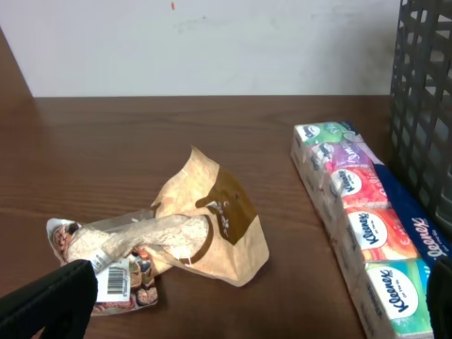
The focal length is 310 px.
How far left or right of the fingertips is the crumpled packet at (196, 231) in meters?
Left: 0.038m.
How far ahead along the tool axis is the crumpled packet at (196, 231) from the TCP in meters?
Approx. 0.152m.
